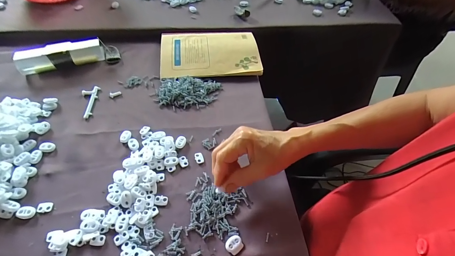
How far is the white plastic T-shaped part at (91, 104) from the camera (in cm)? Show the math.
Endpoints: (95, 86), (83, 118)
Actual size ~ 6.3 cm
Apparent size = sqrt((95 - 83)**2 + (118 - 86)**2) = 34 px
Focal length ~ 240 px
Distance from the camera = focal length * actual size / apparent size = 240 * 6.3 / 34 = 44.5 cm
